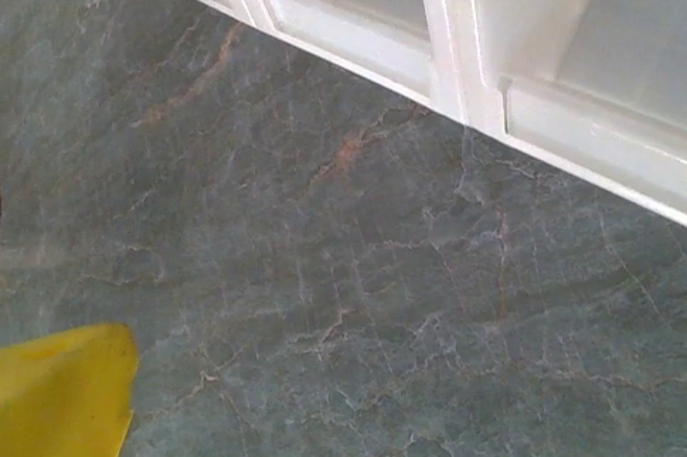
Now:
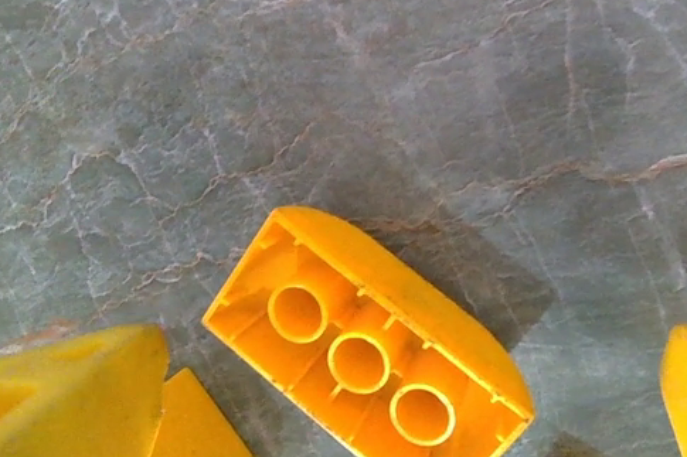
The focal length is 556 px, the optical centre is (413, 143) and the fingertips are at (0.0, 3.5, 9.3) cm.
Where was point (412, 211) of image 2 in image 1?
out of view
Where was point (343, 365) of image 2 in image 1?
out of view
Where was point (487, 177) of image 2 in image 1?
out of view
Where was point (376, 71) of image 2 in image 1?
[638, 443]
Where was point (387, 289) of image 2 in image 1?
out of view
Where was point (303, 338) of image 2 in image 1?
out of view
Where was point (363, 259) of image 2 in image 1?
out of view
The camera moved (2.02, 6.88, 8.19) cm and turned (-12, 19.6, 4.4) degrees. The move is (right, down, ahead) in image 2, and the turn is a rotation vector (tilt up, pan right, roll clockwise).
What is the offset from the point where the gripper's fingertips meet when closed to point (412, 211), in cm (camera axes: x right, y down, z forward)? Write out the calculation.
Same point in image 1: out of view, so can't triangulate
Depth by eye ≈ 12.7 cm
Right of the camera = (x - centre x) × depth / focal length = (412 - 413) × 12.7 / 556 = 0.0 cm
Down from the camera = (y - centre y) × depth / focal length = (211 - 143) × 12.7 / 556 = 1.6 cm
From the fingertips = (right, down, depth) - fingertips = (0.0, 1.6, 12.7) - (0.0, 3.5, 9.3) = (0.0, -1.9, 3.4) cm
If I closed now, would that point be between the fingertips? no
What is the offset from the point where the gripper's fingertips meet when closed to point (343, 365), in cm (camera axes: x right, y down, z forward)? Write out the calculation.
Same point in image 1: out of view, so can't triangulate
Depth by eye ≈ 11.3 cm
Right of the camera = (x - centre x) × depth / focal length = (343 - 413) × 11.3 / 556 = -1.4 cm
Down from the camera = (y - centre y) × depth / focal length = (365 - 143) × 11.3 / 556 = 4.5 cm
From the fingertips = (right, down, depth) - fingertips = (-1.4, 4.5, 11.3) - (0.0, 3.5, 9.3) = (-1.4, 1.0, 2.0) cm
If I closed now, would that point be between the fingertips? maybe
